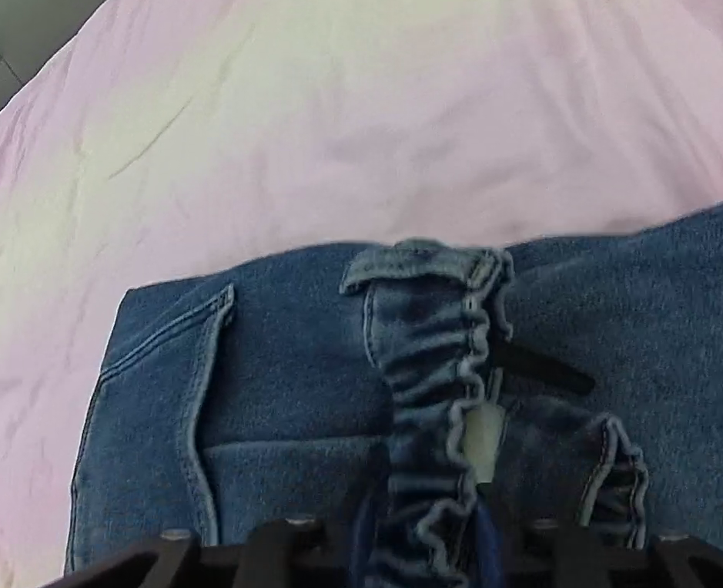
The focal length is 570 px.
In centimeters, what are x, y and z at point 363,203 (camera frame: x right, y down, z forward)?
(0.0, -5.0, 31.8)

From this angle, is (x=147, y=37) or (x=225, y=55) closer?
(x=225, y=55)

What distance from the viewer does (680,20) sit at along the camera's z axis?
0.802 feet

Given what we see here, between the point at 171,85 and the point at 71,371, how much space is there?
0.926ft

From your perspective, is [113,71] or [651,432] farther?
[113,71]

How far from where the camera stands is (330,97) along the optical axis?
1.205 ft

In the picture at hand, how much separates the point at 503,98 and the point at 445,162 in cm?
4.8

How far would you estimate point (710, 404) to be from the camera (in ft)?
0.57

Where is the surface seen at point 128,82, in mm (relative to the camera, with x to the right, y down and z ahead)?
(-269, -246, 592)

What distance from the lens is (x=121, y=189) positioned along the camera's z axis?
19.72 inches

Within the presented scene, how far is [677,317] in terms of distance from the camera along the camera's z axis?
7.40 inches

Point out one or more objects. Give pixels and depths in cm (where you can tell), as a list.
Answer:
- small white tag [486, 438]
- pale pink sheet [505, 72]: 29.5 cm

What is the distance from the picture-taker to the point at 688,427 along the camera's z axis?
17.4cm

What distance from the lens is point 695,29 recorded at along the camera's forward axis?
0.24 meters

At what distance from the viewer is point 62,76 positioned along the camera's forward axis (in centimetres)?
74.2

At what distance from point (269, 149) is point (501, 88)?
164 mm

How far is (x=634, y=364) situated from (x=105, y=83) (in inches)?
26.66

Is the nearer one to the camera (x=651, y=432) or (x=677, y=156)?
(x=651, y=432)
